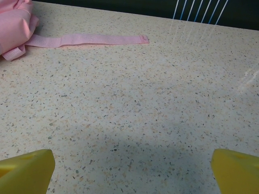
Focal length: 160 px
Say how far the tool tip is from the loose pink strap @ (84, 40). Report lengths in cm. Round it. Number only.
27
